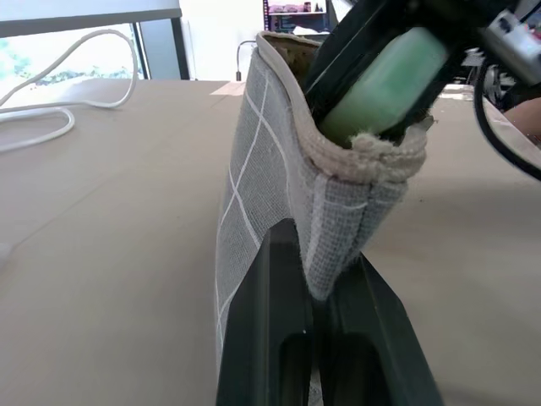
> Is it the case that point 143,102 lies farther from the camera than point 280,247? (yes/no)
yes
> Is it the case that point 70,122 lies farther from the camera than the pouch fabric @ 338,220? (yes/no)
yes
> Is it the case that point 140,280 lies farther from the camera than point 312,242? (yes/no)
yes
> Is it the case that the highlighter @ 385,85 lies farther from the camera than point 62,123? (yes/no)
no
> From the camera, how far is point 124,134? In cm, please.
39.9 cm
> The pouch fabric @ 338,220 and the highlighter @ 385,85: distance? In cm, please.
3.9 cm
